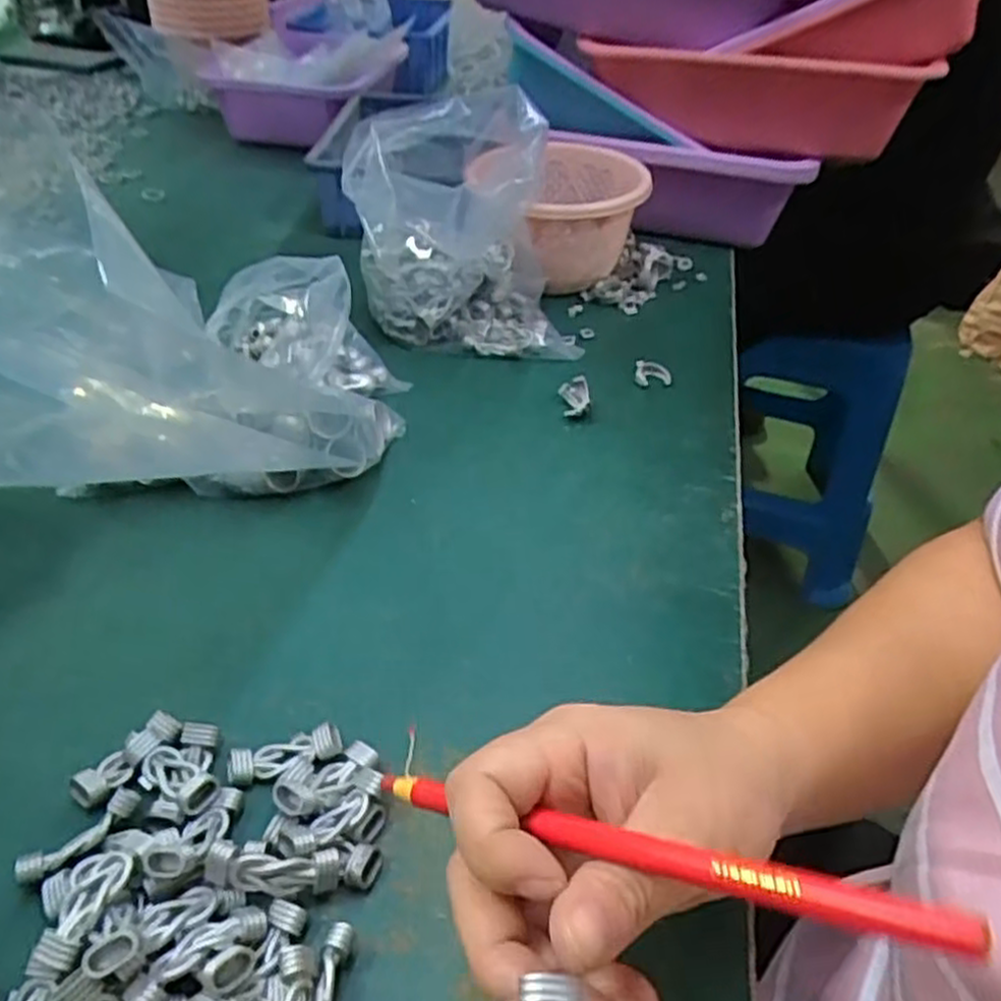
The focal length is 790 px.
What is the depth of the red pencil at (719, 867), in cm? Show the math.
Edges: (379, 787), (990, 940)
Real size across the line of sight ~ 16.8 cm
Apparent size = sqrt((990 - 379)**2 + (940 - 787)**2) = 630 px
Depth = focal length * real size / apparent size = 790 * 16.8 / 630 = 21.1 cm
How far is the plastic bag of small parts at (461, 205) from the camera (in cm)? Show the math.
Edges: (452, 95), (496, 357)
Real size across the line of sight ~ 18.7 cm
Apparent size = sqrt((496 - 452)**2 + (357 - 95)**2) = 266 px
Depth = focal length * real size / apparent size = 790 * 18.7 / 266 = 55.5 cm
